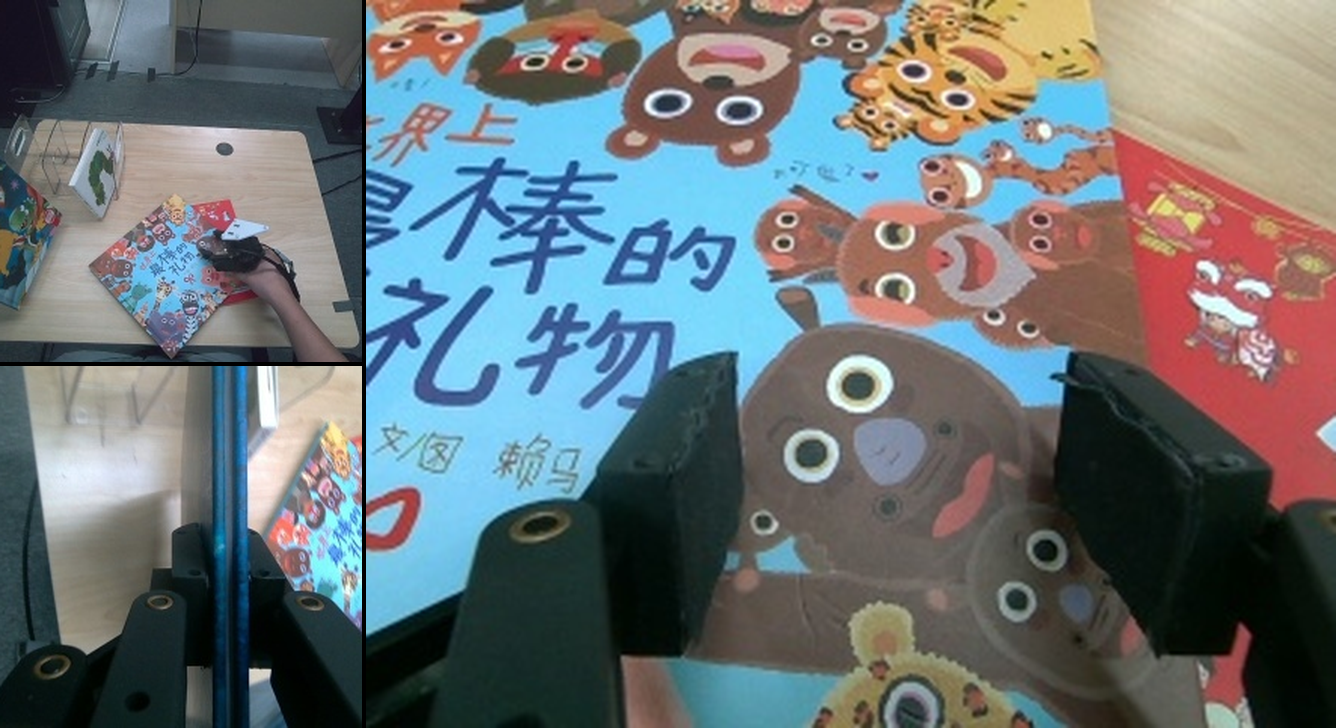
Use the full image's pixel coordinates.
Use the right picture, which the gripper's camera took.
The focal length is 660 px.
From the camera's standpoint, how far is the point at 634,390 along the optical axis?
0.386 feet

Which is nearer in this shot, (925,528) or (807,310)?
(925,528)

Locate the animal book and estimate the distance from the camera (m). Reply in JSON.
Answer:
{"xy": [582, 229], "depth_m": 0.139}

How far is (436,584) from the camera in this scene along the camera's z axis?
0.10 m

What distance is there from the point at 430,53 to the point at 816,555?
0.17 meters

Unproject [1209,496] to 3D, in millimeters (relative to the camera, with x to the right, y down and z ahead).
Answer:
(35, 13, 64)

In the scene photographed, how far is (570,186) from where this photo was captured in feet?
0.48

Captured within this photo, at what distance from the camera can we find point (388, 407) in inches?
4.56

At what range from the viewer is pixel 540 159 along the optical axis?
0.15 metres

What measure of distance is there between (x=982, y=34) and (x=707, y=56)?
0.245 ft

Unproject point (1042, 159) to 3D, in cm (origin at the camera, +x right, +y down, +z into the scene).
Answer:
(4.4, -4.7, 15.1)

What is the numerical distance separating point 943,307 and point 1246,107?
14.1 centimetres

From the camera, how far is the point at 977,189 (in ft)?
0.48

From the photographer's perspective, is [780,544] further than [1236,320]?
No

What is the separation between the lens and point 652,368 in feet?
0.39

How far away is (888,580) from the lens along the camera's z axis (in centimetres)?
10.0

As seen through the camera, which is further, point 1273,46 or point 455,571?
point 1273,46

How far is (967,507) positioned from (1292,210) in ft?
0.45
